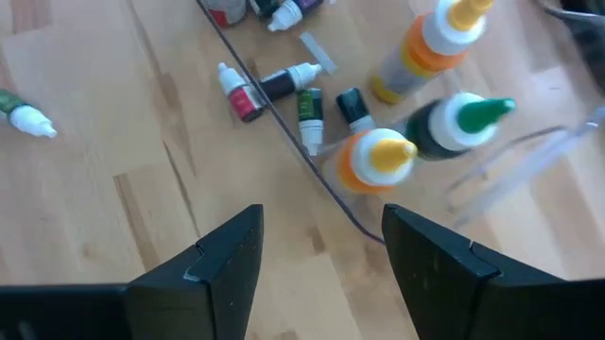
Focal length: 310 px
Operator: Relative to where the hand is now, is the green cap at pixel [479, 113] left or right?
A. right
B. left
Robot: A
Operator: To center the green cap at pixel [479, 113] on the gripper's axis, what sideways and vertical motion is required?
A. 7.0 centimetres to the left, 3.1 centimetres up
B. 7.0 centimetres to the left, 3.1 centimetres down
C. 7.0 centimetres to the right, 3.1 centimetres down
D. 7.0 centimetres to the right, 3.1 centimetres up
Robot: D
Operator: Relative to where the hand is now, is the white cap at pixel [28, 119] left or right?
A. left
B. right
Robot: A
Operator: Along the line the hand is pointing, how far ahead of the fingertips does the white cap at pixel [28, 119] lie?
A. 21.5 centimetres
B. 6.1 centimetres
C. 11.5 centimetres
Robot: C
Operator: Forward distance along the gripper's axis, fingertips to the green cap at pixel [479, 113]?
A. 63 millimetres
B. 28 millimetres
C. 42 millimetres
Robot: C
